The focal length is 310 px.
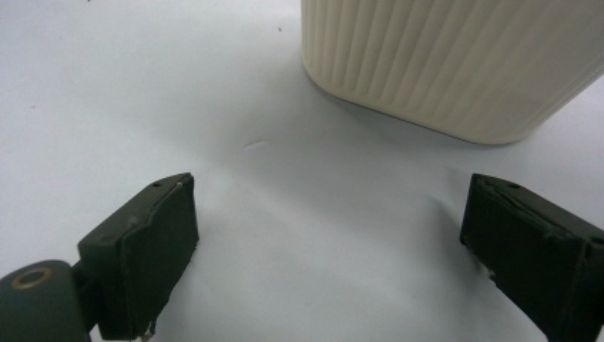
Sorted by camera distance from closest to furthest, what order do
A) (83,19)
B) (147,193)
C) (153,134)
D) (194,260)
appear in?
(147,193), (194,260), (153,134), (83,19)

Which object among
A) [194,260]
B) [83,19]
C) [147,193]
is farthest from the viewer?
[83,19]

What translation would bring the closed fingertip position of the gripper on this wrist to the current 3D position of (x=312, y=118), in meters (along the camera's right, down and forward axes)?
(-0.004, -0.027, 0.009)

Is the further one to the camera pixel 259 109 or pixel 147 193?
pixel 259 109

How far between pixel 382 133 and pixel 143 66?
0.105 m

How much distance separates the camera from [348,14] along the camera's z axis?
0.092 meters

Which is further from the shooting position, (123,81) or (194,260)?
(123,81)

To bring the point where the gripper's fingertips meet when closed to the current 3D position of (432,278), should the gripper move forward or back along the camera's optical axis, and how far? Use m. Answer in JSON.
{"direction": "back", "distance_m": 0.018}

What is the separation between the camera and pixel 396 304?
0.092m

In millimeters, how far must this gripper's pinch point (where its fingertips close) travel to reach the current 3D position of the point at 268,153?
25

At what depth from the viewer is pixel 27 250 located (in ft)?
0.323

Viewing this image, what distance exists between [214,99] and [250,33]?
4.0 centimetres

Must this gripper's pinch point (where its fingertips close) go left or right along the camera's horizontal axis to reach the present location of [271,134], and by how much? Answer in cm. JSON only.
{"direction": "left", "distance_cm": 2.0}

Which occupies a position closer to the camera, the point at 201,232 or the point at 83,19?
the point at 201,232

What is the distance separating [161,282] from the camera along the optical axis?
7.0 centimetres

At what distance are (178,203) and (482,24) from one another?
9.0 cm

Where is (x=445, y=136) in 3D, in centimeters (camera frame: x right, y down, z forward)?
(5.5, -1.3, 11.8)

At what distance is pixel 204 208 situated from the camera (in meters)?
0.105

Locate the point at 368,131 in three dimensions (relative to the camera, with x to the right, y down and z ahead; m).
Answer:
(0.026, -0.015, 0.119)

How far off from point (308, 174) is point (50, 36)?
5.43 inches

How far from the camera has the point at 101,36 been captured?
142mm

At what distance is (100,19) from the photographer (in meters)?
0.147

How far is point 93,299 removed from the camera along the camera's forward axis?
0.056 m

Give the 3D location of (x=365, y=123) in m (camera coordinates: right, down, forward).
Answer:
(0.025, -0.018, 0.120)

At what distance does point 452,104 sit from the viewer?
0.104 metres

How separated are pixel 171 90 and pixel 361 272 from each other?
102mm

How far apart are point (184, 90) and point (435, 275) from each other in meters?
0.116
